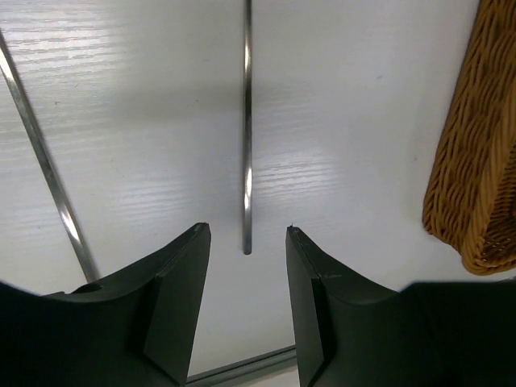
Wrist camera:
Say whether the woven wicker tray @ (470,199) is less than 300 mm from the pincer tips. -> Yes.
